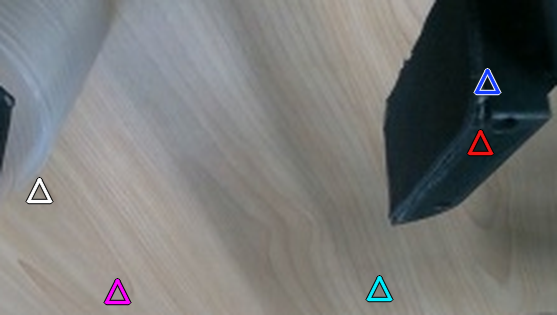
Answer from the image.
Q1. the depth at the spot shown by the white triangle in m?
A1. 0.305

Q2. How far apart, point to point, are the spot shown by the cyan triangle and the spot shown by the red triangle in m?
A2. 0.305

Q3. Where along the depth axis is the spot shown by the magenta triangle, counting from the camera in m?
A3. 0.360

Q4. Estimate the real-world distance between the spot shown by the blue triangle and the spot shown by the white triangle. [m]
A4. 0.289

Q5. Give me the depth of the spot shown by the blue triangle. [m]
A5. 0.067

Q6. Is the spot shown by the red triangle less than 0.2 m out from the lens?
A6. Yes.

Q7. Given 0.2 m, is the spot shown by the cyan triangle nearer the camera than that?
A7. No.

